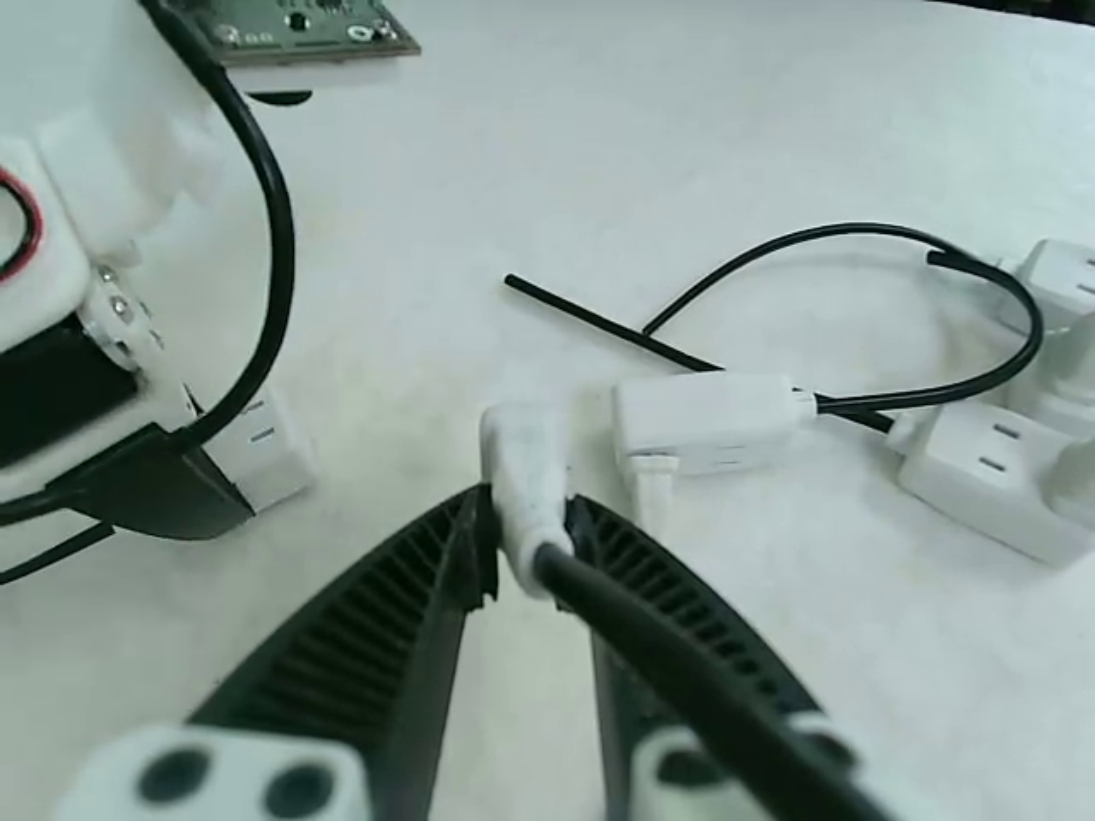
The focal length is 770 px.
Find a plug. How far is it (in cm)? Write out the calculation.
Location: (520, 454)
Edges: (493, 502), (565, 500)
Apparent span = √((565 - 493)² + (502 - 500)²) = 72 px
True span ≈ 1.2 cm
Distance = focal length × true span / apparent span = 770 × 1.2 / 72 = 12.8 cm
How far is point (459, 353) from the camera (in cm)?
26.2
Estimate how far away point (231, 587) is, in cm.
22.3
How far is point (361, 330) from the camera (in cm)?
27.0
